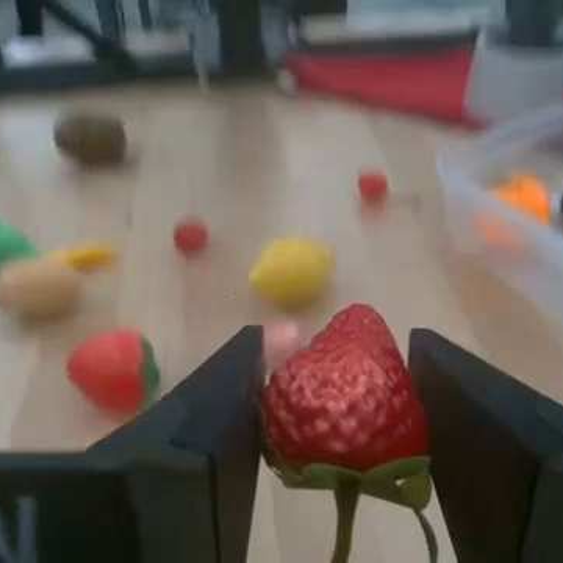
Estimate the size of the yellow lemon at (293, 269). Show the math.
Actual size ≈ 4.8 cm
Opposite edges: (276, 304), (308, 239)
Size in pixels = sqrt((308 - 276)^2 + (304 - 239)^2) = 72 px
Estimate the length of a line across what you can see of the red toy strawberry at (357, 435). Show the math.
Actual size ≈ 2.8 cm
Opposite edges: (266, 443), (426, 430)
Size in pixels = sqrt((426 - 266)^2 + (443 - 430)^2) = 161 px
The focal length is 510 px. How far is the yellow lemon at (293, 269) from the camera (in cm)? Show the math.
Distance from the camera = focal length * actual size / size in pixels = 510 * 4.8 / 72 = 34.0 cm
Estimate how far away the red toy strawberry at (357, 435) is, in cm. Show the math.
Distance from the camera = focal length * actual size / size in pixels = 510 * 2.8 / 161 = 8.9 cm
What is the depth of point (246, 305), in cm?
35.4
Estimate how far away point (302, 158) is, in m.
0.50
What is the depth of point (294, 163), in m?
0.49
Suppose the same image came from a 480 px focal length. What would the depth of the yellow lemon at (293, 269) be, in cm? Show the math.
Distance from the camera = focal length * actual size / size in pixels = 480 * 4.8 / 72 = 32.0 cm
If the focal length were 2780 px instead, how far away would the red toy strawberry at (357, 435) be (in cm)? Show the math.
Distance from the camera = focal length * actual size / size in pixels = 2780 * 2.8 / 161 = 48.3 cm
